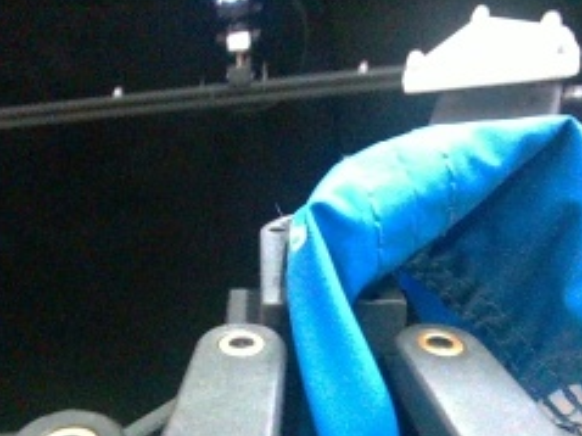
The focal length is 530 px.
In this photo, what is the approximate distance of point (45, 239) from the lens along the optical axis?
1264 millimetres

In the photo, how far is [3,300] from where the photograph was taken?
1.310 m

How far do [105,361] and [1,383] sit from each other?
31.8cm

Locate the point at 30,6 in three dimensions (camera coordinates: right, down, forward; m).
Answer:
(-0.567, -0.460, 1.133)

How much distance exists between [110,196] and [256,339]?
1.228m

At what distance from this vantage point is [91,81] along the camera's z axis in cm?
117.2

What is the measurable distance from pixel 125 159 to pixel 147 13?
0.319 meters

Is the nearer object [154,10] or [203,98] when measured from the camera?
[203,98]

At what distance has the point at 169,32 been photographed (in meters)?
1.134

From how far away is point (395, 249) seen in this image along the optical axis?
0.086 meters

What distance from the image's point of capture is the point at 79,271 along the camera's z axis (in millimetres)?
1284

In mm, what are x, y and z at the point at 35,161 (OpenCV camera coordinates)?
(-601, -131, 1213)

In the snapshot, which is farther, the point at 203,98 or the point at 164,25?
the point at 164,25

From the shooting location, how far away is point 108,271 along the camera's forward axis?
4.202 feet

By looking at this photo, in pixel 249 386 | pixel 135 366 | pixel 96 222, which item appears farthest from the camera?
pixel 135 366

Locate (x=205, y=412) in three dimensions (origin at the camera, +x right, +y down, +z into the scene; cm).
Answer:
(-1.0, 2.3, 6.1)

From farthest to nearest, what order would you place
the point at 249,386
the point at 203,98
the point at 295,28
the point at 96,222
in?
the point at 96,222
the point at 295,28
the point at 203,98
the point at 249,386

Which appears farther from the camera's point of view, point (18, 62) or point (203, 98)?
point (18, 62)

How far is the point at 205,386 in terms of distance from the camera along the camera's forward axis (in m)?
0.066

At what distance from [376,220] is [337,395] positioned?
0.028m

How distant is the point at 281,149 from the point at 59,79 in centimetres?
52.4

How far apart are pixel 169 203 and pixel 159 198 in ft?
0.083

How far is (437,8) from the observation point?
1079 millimetres
